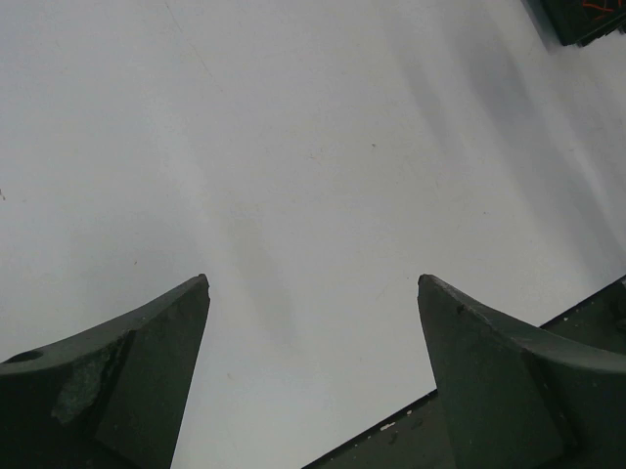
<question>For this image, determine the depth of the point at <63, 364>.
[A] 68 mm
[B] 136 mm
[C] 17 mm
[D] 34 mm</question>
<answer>[A]</answer>
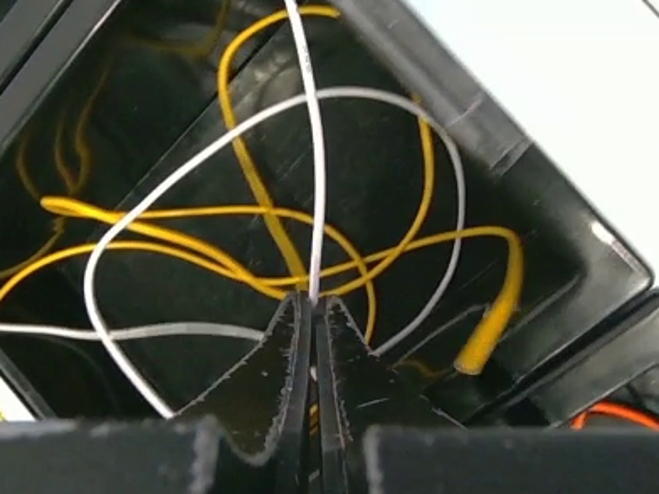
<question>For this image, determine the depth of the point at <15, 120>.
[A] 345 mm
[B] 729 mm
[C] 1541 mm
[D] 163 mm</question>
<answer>[D]</answer>
